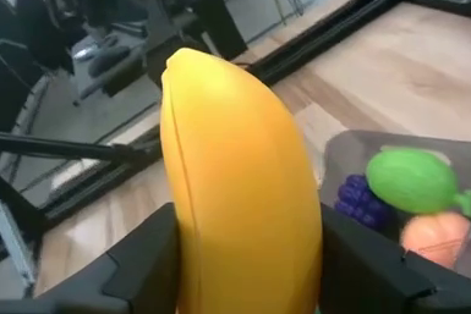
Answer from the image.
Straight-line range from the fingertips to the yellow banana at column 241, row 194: 28 millimeters.
